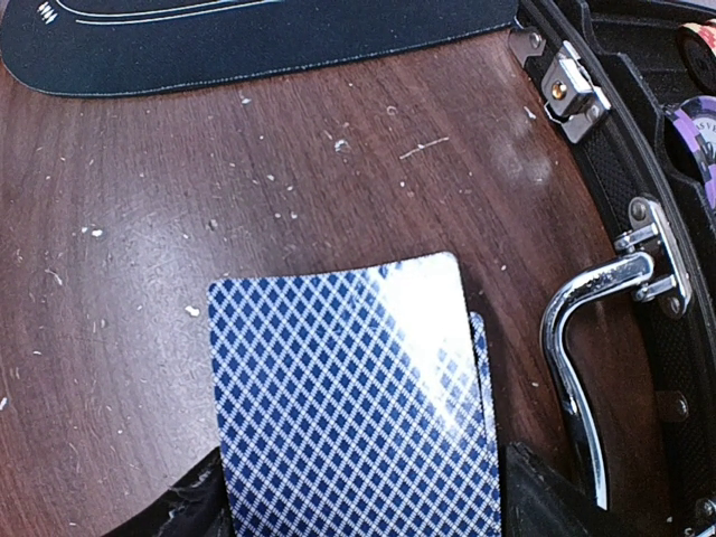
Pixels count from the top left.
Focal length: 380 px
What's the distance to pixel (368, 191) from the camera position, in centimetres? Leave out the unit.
11.4
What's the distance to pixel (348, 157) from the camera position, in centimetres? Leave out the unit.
11.7
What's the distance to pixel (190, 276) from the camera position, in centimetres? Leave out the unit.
10.8
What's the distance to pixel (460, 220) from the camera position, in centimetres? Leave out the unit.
11.1
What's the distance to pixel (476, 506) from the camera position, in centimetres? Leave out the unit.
7.2
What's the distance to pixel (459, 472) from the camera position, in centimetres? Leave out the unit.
7.4
